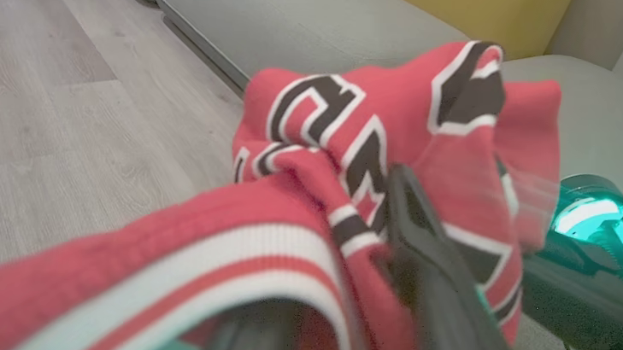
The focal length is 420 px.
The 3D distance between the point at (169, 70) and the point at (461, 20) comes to 0.9m.
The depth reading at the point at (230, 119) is 1.2m.
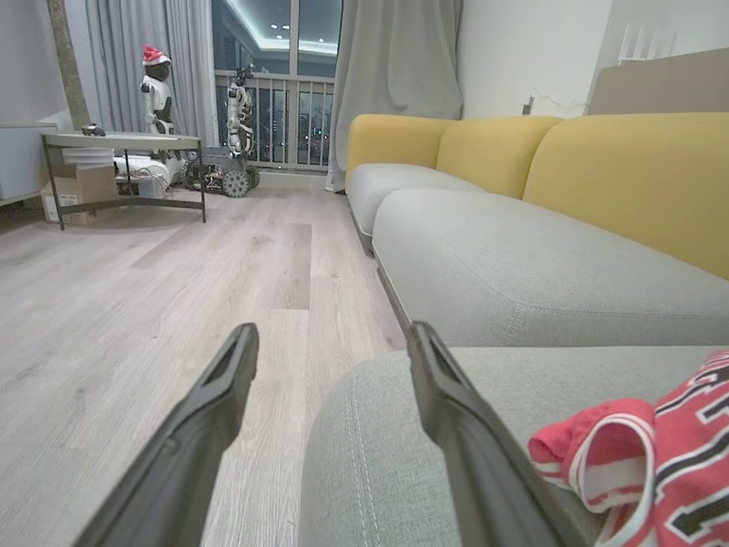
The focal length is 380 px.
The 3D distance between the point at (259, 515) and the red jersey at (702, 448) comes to 0.6m.
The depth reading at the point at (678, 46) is 1.6m.
